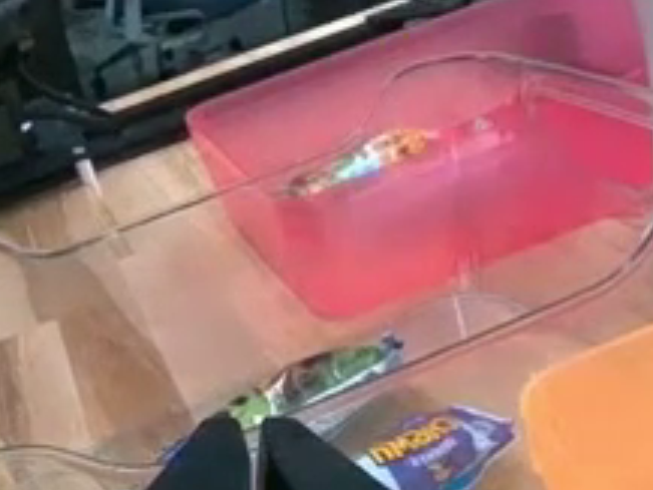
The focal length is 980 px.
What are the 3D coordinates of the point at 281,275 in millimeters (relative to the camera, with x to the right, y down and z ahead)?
(-25, 16, 512)

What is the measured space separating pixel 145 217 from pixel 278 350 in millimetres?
219

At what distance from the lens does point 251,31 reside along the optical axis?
11.301 feet

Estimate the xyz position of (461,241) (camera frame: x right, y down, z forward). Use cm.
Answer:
(6.1, -0.1, 48.0)

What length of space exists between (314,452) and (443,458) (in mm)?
247

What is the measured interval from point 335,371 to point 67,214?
1.159 ft

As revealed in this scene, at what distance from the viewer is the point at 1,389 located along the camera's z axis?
0.470m

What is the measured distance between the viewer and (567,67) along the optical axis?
0.640 m

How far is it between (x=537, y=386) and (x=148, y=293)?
30.1 cm

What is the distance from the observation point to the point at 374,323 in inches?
18.18

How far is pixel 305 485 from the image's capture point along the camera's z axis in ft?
0.280

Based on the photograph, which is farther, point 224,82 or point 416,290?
point 224,82

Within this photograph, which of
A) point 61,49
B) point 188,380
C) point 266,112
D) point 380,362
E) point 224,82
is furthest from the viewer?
point 61,49

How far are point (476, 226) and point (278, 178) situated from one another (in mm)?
159

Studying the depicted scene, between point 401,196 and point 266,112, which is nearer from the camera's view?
point 401,196

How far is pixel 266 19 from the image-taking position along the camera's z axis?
3.454 m

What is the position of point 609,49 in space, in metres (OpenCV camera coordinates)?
(0.161, -0.114, 0.620)

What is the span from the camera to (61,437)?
42.5cm

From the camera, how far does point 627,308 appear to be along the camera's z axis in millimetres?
427

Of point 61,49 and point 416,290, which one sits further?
point 61,49

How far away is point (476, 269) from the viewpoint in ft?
1.596

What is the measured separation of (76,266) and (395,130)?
216mm

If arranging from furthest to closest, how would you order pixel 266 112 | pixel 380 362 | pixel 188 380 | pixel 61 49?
pixel 61 49 > pixel 266 112 > pixel 188 380 > pixel 380 362
